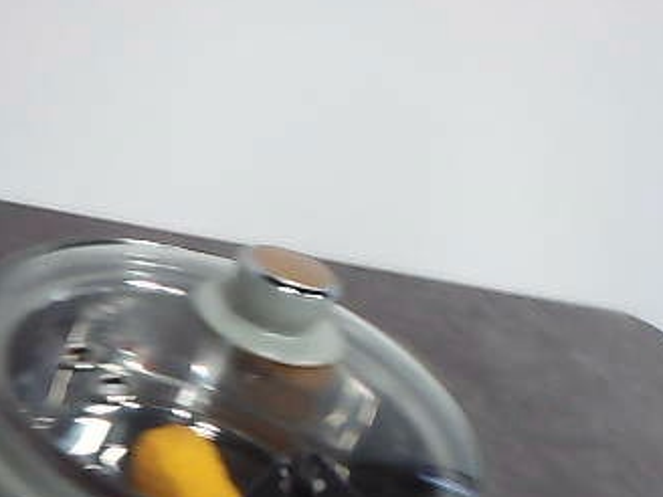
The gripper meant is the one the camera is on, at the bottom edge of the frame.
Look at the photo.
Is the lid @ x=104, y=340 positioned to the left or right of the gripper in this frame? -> From what I can see, left.
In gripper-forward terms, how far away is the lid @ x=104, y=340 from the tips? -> 12.7 inches more.
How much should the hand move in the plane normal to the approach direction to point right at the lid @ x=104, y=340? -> Move 4.0 inches left and 4.5 inches down.
